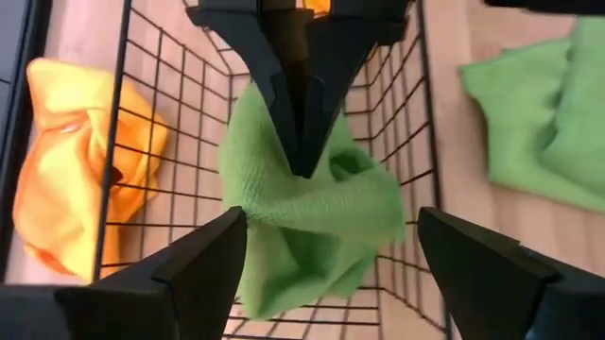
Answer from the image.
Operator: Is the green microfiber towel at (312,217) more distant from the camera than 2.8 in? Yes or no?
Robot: Yes
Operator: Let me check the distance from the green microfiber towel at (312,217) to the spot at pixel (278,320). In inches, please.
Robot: 8.0
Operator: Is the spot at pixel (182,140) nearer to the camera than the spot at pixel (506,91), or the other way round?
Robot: spot at pixel (506,91)
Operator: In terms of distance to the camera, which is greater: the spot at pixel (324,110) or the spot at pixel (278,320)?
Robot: spot at pixel (278,320)
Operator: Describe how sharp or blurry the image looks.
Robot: Somewhat soft and blurry.
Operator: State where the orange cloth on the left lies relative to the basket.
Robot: The orange cloth lies next to the basket, just outside its left side.
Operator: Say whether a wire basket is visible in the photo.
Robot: Yes, it is.
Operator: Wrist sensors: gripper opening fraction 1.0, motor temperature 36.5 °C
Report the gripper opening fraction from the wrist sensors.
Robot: The gripper opening fraction is 1.0.
